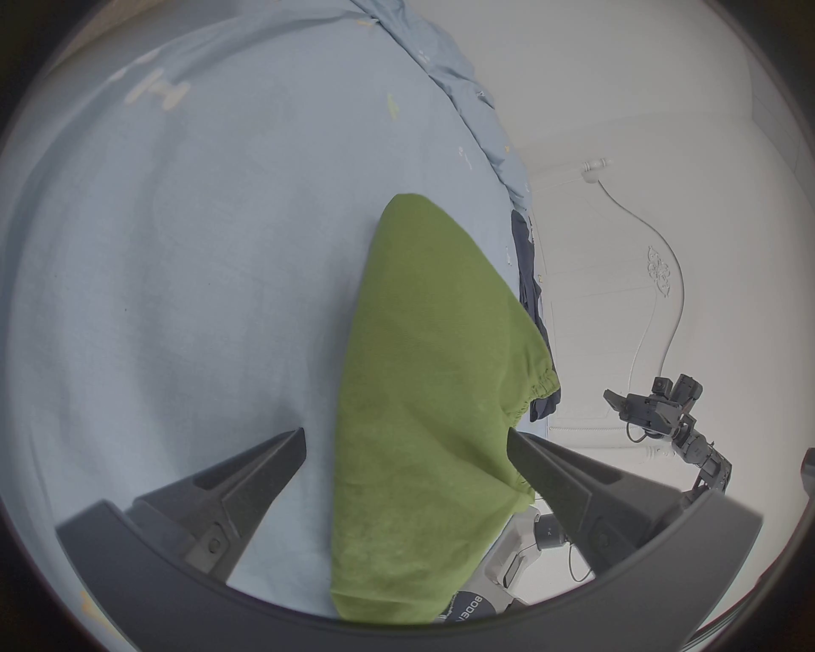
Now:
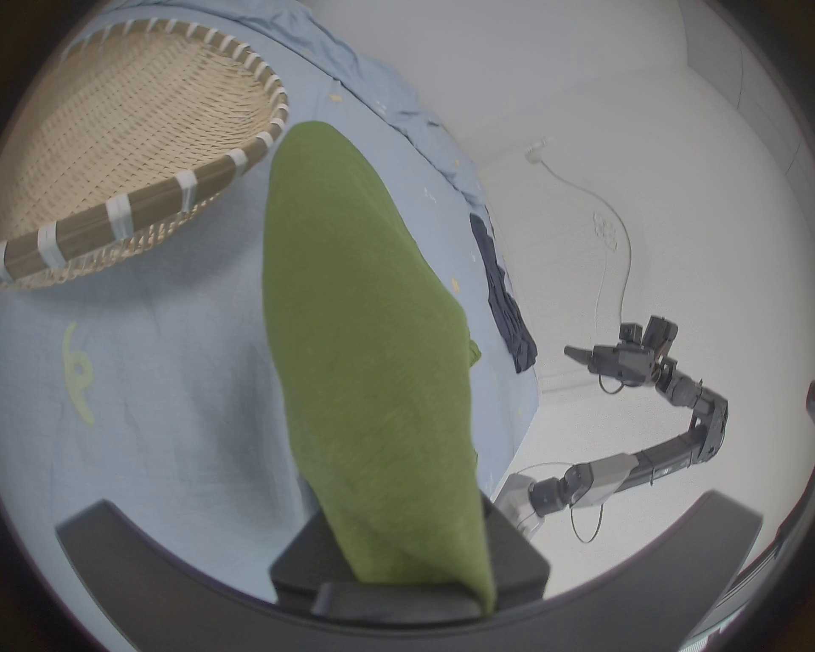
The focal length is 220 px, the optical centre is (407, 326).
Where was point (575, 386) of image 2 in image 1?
[590, 446]
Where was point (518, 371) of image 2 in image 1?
[533, 418]
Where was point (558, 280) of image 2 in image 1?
[598, 316]
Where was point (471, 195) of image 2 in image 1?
[516, 194]
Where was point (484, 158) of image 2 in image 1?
[536, 169]
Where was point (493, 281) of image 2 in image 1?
[526, 295]
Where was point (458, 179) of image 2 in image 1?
[504, 168]
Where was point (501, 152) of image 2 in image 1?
[556, 166]
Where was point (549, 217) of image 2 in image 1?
[598, 243]
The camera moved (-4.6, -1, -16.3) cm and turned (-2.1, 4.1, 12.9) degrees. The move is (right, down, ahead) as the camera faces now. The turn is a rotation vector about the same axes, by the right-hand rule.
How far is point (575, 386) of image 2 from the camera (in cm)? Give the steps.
In image 1: (590, 446)
Lens distortion: too large to triangulate
Estimated depth: about 84.1 cm
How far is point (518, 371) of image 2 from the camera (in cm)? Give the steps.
In image 1: (533, 418)
Lens distortion: too large to triangulate
Estimated depth: about 68.4 cm
